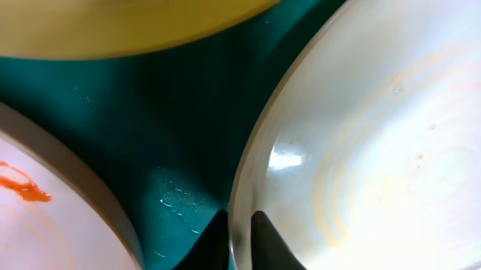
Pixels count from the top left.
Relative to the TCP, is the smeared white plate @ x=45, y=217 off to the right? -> No
